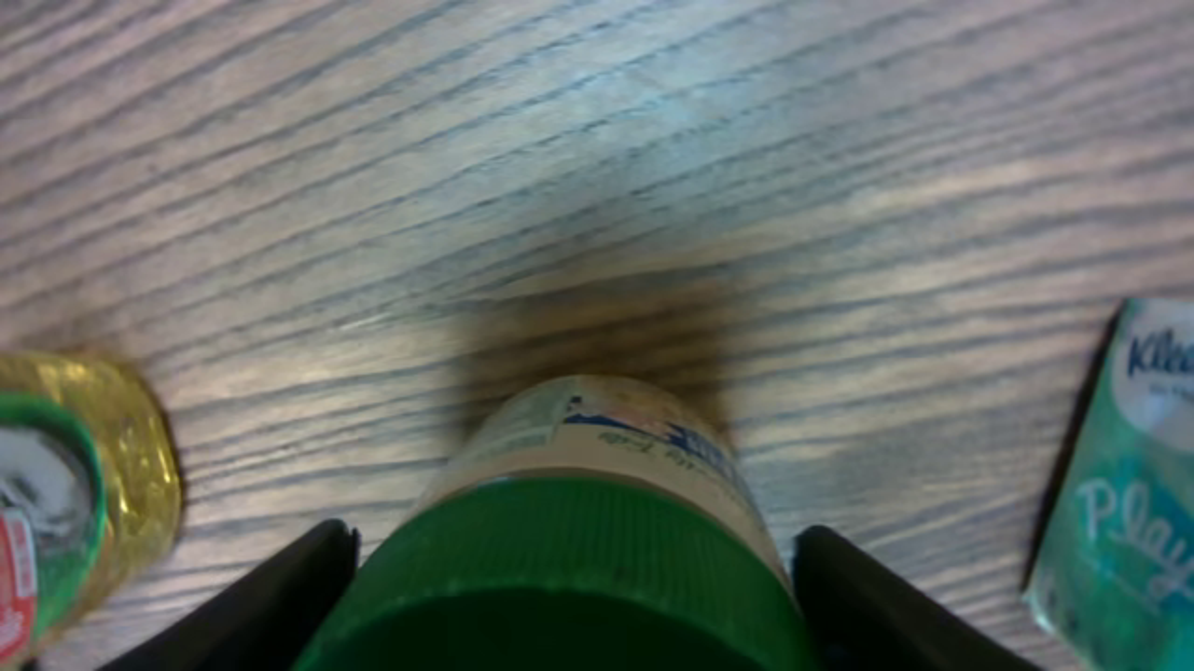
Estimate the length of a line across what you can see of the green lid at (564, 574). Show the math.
Real size ≈ 4.9 cm
Opposite edges: (359, 574), (773, 574)
Apparent size = 773 − 359 = 414 px
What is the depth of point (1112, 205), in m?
0.125
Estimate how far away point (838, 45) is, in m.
0.124
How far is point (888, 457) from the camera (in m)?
0.136
